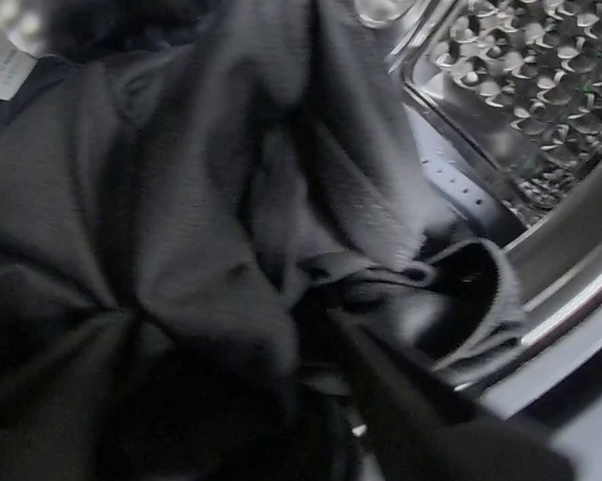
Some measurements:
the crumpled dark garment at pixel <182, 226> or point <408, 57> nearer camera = The crumpled dark garment at pixel <182, 226>
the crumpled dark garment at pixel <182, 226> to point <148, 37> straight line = 0.203 metres
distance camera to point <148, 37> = 0.204 metres
